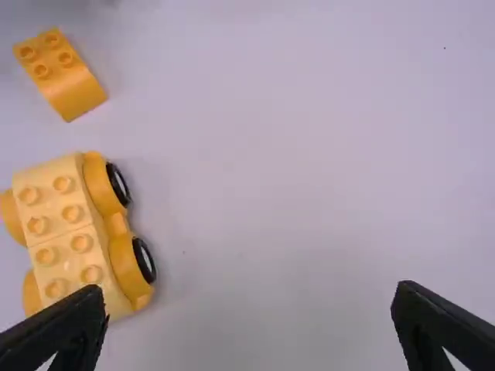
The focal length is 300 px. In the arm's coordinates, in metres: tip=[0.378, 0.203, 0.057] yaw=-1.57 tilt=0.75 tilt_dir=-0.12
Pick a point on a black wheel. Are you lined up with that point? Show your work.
Black wheel: pixel (141, 253)
Going straight down, the gripper lands at: (233, 289)
Offset right in the picture ≈ -0.052 m
Offset up in the picture ≈ 0.020 m
Picture right, in the arm's axes = (cos(yaw), sin(yaw)) = (cos(-1.57), sin(-1.57)) = (0.001, -1.000)
Picture up, in the arm's axes = (-sin(yaw), cos(yaw)) = (1.000, 0.001)
Move = offset right × picture right + offset up × picture up = -0.052 × (0.001, -1.000) + 0.020 × (1.000, 0.001) = (0.020, 0.052) m
Target = tip + move = (0.378, 0.203) + (0.020, 0.052) = (0.398, 0.255) m
Length of the move = √(0.020² + 0.052²) = 0.056 m
Lined up (within 0.02 m)? 0.056 ≥ 0.02, so no
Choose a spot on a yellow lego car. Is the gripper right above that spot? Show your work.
Yellow lego car: pixel (64, 205)
Going straight down, the gripper lands at: (233, 289)
Offset right in the picture ≈ -0.087 m
Offset up in the picture ≈ 0.042 m
Picture right, in the arm's axes = (cos(yaw), sin(yaw)) = (cos(-1.57), sin(-1.57)) = (0.001, -1.000)
Picture up, in the arm's axes = (-sin(yaw), cos(yaw)) = (1.000, 0.001)
Move = offset right × picture right + offset up × picture up = -0.087 × (0.001, -1.000) + 0.042 × (1.000, 0.001) = (0.042, 0.087) m
Target = tip + move = (0.378, 0.203) + (0.042, 0.087) = (0.420, 0.290) m
Length of the move = √(0.042² + 0.087²) = 0.097 m
Lined up (within 0.02 m)? 0.097 ≥ 0.02, so no
